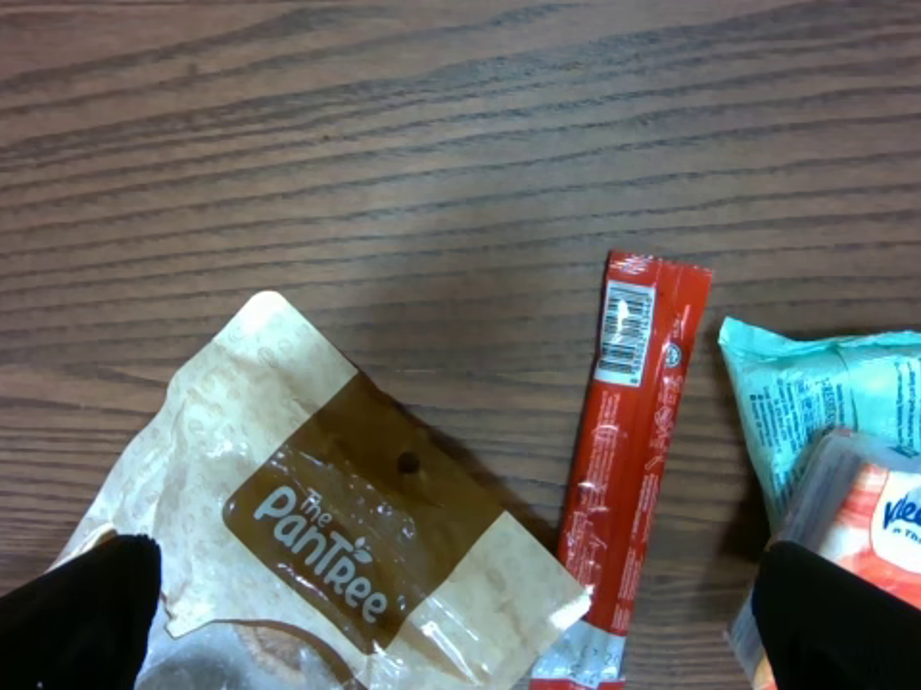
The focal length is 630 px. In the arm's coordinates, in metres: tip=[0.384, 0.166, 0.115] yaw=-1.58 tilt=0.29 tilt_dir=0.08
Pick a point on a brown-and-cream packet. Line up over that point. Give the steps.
Brown-and-cream packet: pixel (348, 554)
Going straight down, the gripper lands at: (471, 394)
Gap right in the image ≈ -0.039 m
Gap up in the image ≈ -0.048 m
Image right, in the arm's axes = (cos(yaw), sin(yaw)) = (cos(-1.58), sin(-1.58)) = (-0.009, -1.000)
Image up, in the arm's axes = (-sin(yaw), cos(yaw)) = (1.000, -0.009)
Move = gap right × image right + gap up × image up = -0.039 × (-0.009, -1.000) + (-0.048) × (1.000, -0.009) = (-0.048, 0.039) m
Goal = tip + move = (0.384, 0.166) + (-0.048, 0.039) = (0.336, 0.205) m
Length of the move = √((-0.048)² + 0.039²) = 0.062 m
Lined up before moving (within 0.02 m)? 0.062 ≥ 0.02, so no
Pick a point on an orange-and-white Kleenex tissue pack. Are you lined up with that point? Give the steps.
Orange-and-white Kleenex tissue pack: pixel (912, 526)
Going straight down, the gripper lands at: (471, 394)
Gap right in the image ≈ 0.117 m
Gap up in the image ≈ -0.023 m
Image right, in the arm's axes = (cos(yaw), sin(yaw)) = (cos(-1.58), sin(-1.58)) = (-0.009, -1.000)
Image up, in the arm's axes = (-sin(yaw), cos(yaw)) = (1.000, -0.009)
Move = gap right × image right + gap up × image up = 0.117 × (-0.009, -1.000) + (-0.023) × (1.000, -0.009) = (-0.024, -0.117) m
Goal = tip + move = (0.384, 0.166) + (-0.024, -0.117) = (0.360, 0.049) m
Length of the move = √((-0.024)² + (-0.117)²) = 0.119 m
Lined up (within 0.02 m)? 0.119 ≥ 0.02, so no
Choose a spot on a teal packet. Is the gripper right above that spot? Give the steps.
Teal packet: pixel (908, 386)
Going straight down, the gripper lands at: (471, 394)
Gap right in the image ≈ 0.124 m
Gap up in the image ≈ 0.011 m
Image right, in the arm's axes = (cos(yaw), sin(yaw)) = (cos(-1.58), sin(-1.58)) = (-0.009, -1.000)
Image up, in the arm's axes = (-sin(yaw), cos(yaw)) = (1.000, -0.009)
Move = gap right × image right + gap up × image up = 0.124 × (-0.009, -1.000) + 0.011 × (1.000, -0.009) = (0.010, -0.124) m
Goal = tip + move = (0.384, 0.166) + (0.010, -0.124) = (0.394, 0.042) m
Length of the move = √(0.010² + (-0.124)²) = 0.124 m
Lined up (within 0.02 m)? 0.124 ≥ 0.02, so no
